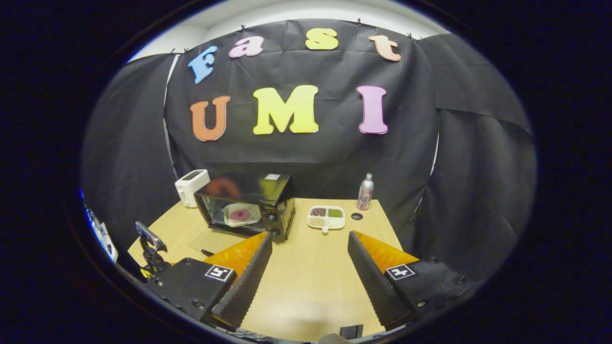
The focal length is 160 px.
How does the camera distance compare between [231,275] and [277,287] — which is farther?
[277,287]

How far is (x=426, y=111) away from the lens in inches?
25.14

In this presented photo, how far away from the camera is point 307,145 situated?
805mm

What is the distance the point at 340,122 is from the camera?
744mm

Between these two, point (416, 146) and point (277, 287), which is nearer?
point (277, 287)

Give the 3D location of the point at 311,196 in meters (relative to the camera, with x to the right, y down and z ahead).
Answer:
(0.030, 0.141, 0.911)

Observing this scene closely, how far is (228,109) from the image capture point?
2.437 feet

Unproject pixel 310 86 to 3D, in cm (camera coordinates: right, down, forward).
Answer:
(1.7, -54.5, 68.8)

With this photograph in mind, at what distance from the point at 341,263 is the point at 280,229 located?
0.233 m

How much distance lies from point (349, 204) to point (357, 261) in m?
0.652

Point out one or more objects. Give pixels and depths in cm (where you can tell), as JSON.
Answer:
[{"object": "plate", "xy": [241, 214]}, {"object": "small dark cap", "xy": [357, 216], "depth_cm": 62.7}]

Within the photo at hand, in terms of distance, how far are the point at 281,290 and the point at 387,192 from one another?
2.730 feet

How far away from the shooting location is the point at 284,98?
72.2 centimetres

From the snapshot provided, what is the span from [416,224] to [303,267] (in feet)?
2.987

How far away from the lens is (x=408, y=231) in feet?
2.975

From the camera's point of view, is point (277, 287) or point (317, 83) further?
point (317, 83)

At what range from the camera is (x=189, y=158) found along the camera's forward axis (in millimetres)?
880

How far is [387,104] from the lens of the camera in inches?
26.44
